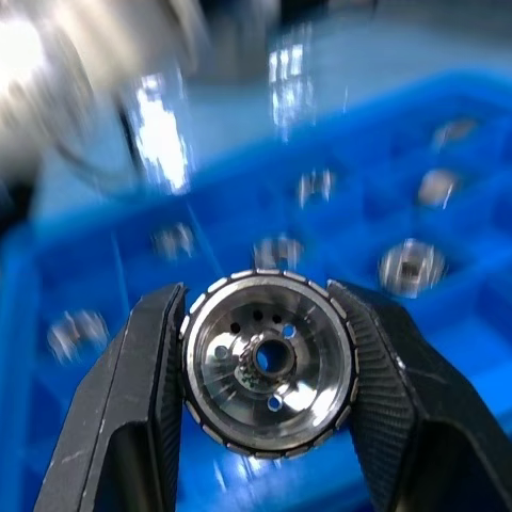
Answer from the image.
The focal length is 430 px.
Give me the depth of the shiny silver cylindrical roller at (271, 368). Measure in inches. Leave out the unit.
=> 3.3
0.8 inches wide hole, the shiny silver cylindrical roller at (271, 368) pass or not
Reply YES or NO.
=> NO
